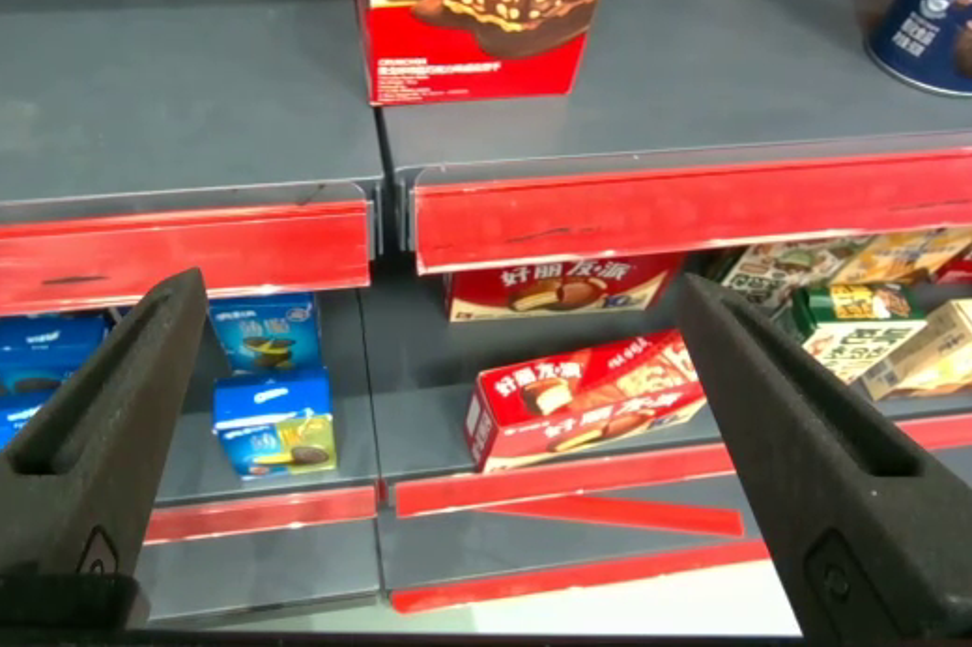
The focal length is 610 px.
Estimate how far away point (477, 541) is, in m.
1.010
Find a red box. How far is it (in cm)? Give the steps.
Location: (471, 36)
Edge pixels: (365, 39), (586, 39)
Span in pixels = 586 − 365 = 221 px
Real span ≈ 9.9 cm
Depth = focal length × real span ÷ span in pixels = 610 × 9.9 ÷ 221 = 27.3 cm
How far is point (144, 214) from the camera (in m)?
0.261
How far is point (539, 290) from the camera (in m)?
0.713
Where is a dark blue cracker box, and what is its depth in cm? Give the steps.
Location: (273, 414)
Edge pixels: (215, 429), (331, 418)
Span in pixels = √((331 − 215)² + (429 − 418)²) = 117 px
Real span ≈ 9.9 cm
Depth = focal length × real span ÷ span in pixels = 610 × 9.9 ÷ 117 = 51.6 cm
